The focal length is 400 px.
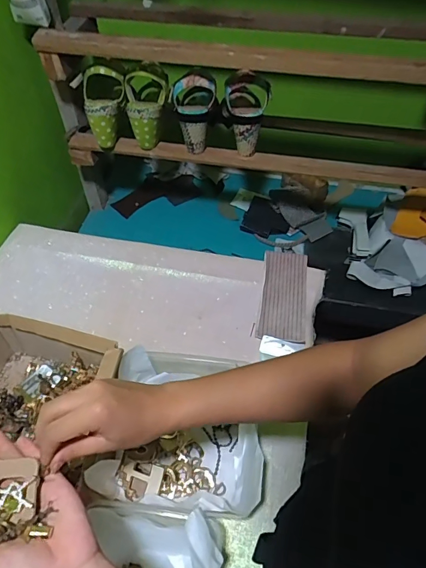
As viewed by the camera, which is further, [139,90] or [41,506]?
[139,90]

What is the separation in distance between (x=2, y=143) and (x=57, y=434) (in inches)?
25.88

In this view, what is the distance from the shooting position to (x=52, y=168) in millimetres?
927

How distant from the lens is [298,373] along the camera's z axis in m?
0.392

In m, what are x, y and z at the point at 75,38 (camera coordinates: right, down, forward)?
(-0.234, -0.416, 0.673)

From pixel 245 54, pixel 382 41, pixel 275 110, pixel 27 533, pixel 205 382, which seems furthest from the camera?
pixel 275 110

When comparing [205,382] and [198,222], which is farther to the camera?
[198,222]

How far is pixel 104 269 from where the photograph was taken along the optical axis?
0.746 meters

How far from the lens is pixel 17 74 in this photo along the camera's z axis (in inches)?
31.11

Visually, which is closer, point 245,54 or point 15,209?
point 245,54

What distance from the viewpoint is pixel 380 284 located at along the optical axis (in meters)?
0.895

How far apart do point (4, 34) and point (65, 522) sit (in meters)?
0.816

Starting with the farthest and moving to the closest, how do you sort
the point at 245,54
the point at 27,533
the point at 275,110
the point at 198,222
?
the point at 198,222 → the point at 275,110 → the point at 245,54 → the point at 27,533

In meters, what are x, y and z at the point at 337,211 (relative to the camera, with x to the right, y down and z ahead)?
(0.323, -0.188, 1.027)

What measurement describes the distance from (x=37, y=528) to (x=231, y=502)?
267 mm

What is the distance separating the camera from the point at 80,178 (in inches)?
38.99

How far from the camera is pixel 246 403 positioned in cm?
38.9

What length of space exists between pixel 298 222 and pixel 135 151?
43.9 centimetres

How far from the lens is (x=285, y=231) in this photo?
1.008 metres

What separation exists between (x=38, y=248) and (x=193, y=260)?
0.988 ft

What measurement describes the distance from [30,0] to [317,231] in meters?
0.745

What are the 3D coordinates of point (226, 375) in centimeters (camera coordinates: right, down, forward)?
(1.4, 9.3, 40.8)

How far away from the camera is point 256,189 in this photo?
1.193 metres
